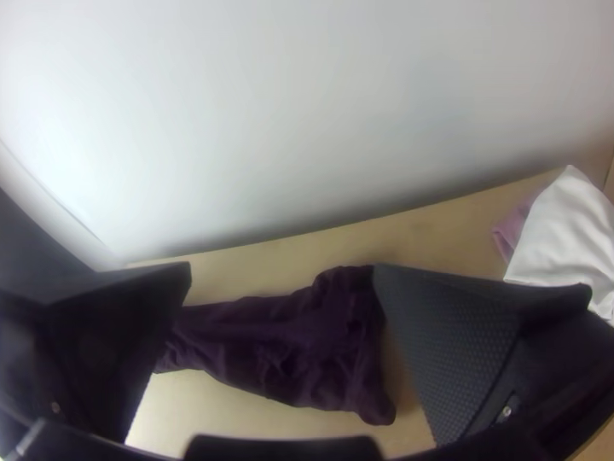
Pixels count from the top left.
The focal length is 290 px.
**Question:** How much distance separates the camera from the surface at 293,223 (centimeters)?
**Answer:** I'd say 75.0 cm.

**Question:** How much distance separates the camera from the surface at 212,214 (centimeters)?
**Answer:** I'd say 77.5 cm.

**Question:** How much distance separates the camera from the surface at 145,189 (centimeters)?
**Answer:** I'd say 73.5 cm.

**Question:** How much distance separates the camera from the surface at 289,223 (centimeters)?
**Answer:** I'd say 75.3 cm.

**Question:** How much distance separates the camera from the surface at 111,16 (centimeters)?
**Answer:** I'd say 34.4 cm.

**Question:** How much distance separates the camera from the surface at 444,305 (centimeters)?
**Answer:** I'd say 6.7 cm.

